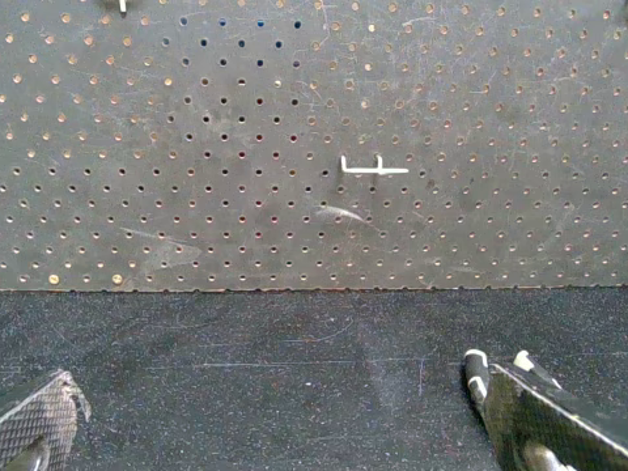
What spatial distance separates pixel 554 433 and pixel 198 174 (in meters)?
0.293

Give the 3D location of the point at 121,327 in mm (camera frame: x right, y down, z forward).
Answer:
(-151, 72, 317)

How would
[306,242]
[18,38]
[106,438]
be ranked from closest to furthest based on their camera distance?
[106,438], [18,38], [306,242]

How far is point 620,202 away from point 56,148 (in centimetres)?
47.2

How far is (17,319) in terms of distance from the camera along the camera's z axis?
1.022 feet

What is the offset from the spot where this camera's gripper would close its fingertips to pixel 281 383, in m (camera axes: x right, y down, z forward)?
(-0.013, 0.066, 0.195)

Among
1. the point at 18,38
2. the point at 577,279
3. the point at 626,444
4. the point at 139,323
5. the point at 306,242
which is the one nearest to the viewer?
the point at 626,444

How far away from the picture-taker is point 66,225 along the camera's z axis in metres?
0.322

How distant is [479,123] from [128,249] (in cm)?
29.8

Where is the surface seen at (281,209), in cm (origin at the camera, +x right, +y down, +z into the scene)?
(-2.7, -2.1, 34.6)

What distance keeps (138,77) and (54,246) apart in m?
0.155

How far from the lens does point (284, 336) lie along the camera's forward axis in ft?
1.078

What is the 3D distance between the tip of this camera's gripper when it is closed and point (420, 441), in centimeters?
20.5

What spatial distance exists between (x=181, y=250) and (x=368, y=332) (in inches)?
6.58

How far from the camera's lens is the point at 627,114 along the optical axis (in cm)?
36.5

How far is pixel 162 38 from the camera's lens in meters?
0.281

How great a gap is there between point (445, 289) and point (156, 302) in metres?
0.259

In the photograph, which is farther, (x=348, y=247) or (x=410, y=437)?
(x=348, y=247)

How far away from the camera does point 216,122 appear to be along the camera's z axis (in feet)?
1.016

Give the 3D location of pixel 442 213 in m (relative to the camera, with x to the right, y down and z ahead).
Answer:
(0.108, -0.018, 0.374)

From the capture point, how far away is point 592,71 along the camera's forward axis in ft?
1.125

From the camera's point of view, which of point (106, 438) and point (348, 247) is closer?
point (106, 438)

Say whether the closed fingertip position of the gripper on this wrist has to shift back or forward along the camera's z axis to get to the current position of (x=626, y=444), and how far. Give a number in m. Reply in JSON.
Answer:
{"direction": "back", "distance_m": 0.030}

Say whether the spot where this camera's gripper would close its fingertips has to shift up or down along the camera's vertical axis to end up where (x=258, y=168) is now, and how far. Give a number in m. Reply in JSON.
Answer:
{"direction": "up", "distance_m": 0.089}

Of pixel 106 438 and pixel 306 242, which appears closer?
pixel 106 438

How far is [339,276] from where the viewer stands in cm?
38.0

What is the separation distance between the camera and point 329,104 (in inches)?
12.51
